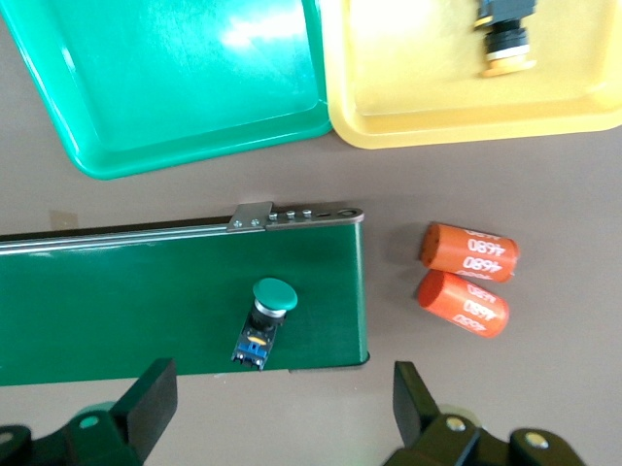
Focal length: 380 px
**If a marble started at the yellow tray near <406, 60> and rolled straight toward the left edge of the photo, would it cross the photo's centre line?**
Yes

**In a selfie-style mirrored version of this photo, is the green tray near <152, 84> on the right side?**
Yes

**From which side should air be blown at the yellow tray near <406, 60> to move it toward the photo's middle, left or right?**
Right

